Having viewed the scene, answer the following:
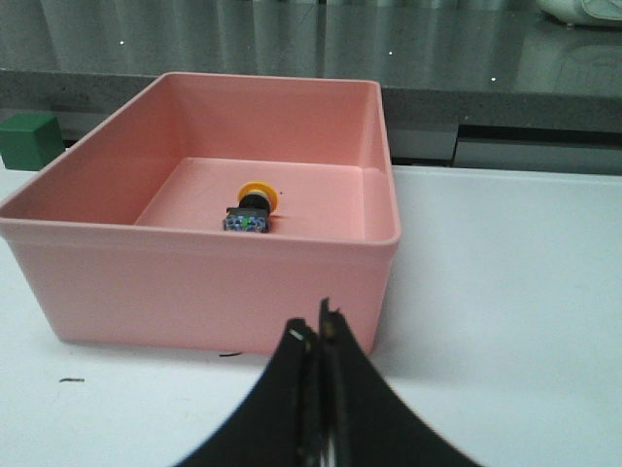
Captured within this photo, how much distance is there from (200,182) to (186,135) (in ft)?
0.244

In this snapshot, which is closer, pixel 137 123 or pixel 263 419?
pixel 263 419

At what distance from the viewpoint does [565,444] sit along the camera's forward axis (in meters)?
0.278

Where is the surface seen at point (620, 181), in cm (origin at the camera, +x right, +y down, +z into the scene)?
(36.3, -4.7, 56.0)

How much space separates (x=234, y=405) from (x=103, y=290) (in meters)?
0.108

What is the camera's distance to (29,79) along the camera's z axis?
22.23 inches

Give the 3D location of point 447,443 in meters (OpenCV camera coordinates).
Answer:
(0.019, 0.030, 0.066)

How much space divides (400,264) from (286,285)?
0.537ft

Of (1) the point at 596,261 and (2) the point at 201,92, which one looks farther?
(2) the point at 201,92

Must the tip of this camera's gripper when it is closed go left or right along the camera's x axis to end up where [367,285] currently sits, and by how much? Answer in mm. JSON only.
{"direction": "right", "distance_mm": 32}

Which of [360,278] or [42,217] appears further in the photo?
[42,217]

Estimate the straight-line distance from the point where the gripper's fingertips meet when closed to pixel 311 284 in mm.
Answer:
168

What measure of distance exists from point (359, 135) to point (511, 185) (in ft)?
0.596

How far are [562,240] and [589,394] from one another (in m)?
0.185

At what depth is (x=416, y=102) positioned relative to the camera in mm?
547

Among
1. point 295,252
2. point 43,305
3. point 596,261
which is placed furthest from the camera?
point 596,261

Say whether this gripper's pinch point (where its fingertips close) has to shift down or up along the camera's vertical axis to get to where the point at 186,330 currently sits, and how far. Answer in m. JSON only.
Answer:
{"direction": "down", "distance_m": 0.039}

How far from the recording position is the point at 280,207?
0.495m

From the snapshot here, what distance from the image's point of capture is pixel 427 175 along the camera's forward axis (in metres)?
0.564

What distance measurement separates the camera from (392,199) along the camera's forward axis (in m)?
0.298

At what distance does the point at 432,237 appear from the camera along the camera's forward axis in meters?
0.456

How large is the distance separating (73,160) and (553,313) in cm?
38.1

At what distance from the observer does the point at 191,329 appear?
1.039 feet

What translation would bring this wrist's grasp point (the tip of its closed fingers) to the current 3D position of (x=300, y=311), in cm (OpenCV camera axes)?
(-0.7, 2.4, 18.2)

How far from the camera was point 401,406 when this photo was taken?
0.076m

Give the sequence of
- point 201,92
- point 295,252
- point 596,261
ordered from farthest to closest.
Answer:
point 201,92 > point 596,261 > point 295,252

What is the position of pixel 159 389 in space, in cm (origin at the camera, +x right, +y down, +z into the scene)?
(-9.3, 10.6, 30.4)
